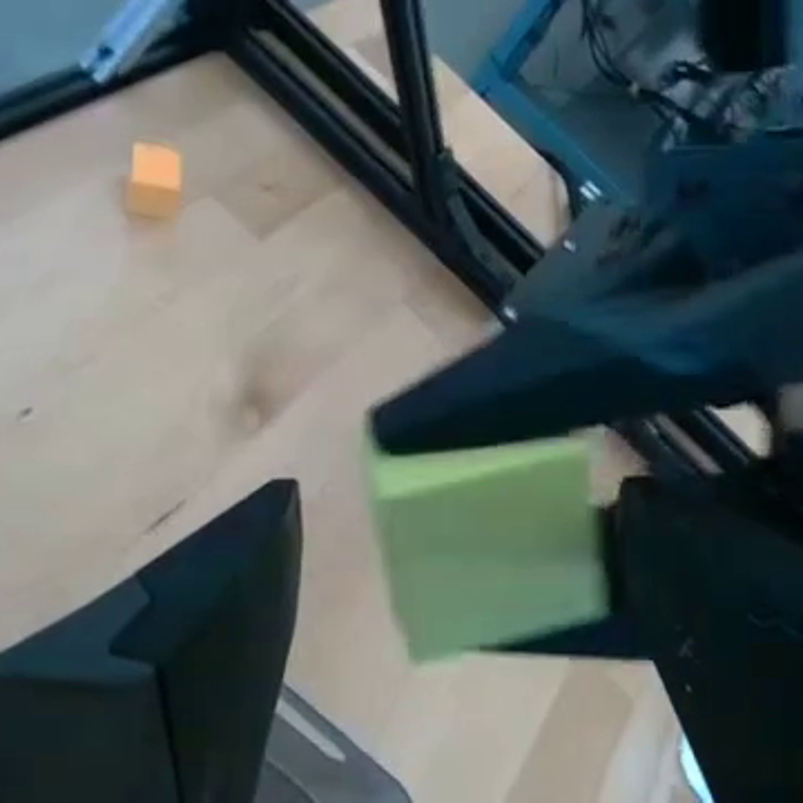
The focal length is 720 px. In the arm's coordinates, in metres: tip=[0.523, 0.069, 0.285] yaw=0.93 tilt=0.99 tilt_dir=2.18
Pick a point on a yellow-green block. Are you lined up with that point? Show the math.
Yellow-green block: pixel (487, 520)
Where the gripper would land if lowered vertically: (454, 524)
Offset right in the image ≈ 0.005 m
Offset up in the image ≈ 0.001 m
Image right, in the arm's axes = (cos(yaw), sin(yaw)) = (cos(0.93), sin(0.93)) = (0.598, 0.802)
Image up, in the arm's axes = (-sin(yaw), cos(yaw)) = (-0.802, 0.598)
Move = offset right · image right + offset up · image up = 0.005 · (0.598, 0.802) + 0.001 · (-0.802, 0.598) = (0.002, 0.005) m
New position = tip + move = (0.523, 0.069) + (0.002, 0.005) = (0.525, 0.074) m
Length of the move = √(0.002² + 0.005²) = 0.005 m
Lined up (within 0.02 m)? 0.005 < 0.02, so yes
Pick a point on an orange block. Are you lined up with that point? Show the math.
Orange block: pixel (155, 181)
Where the gripper would land if lowered vertically: (454, 524)
Offset right in the image ≈ -0.049 m
Offset up in the image ≈ 0.302 m
Image right, in the arm's axes = (cos(yaw), sin(yaw)) = (cos(0.93), sin(0.93)) = (0.598, 0.802)
Image up, in the arm's axes = (-sin(yaw), cos(yaw)) = (-0.802, 0.598)
Move = offset right · image right + offset up · image up = -0.049 · (0.598, 0.802) + 0.302 · (-0.802, 0.598) = (-0.272, 0.141) m
New position = tip + move = (0.523, 0.069) + (-0.272, 0.141) = (0.251, 0.210) m
Length of the move = √((-0.272)² + 0.141²) = 0.306 m
Lined up (within 0.02 m)? 0.306 ≥ 0.02, so no
